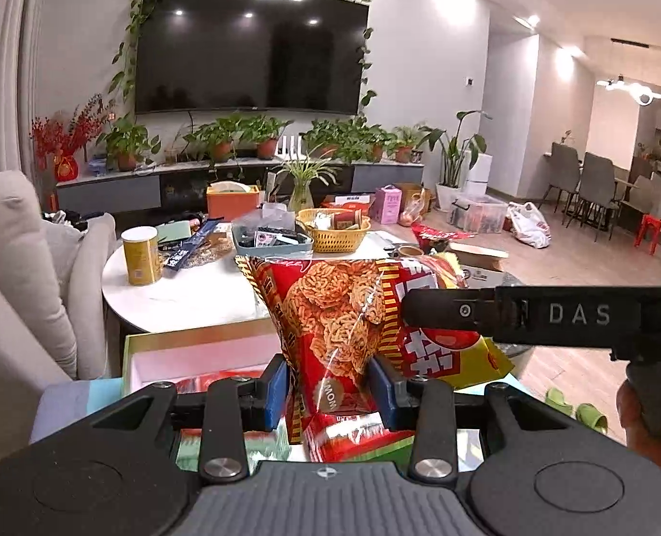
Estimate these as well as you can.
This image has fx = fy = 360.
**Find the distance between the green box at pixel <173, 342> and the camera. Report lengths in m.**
The green box at pixel <173, 342> sits about 0.36 metres away.

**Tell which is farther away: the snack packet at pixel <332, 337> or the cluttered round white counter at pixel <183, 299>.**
Farther: the cluttered round white counter

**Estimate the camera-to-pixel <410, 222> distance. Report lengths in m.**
It's 2.66 metres away.

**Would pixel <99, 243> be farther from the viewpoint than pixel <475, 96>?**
no

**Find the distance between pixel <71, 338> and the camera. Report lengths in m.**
Depth: 0.49 metres.

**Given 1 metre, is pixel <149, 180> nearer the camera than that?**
no

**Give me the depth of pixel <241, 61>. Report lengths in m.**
2.05 metres, roughly.

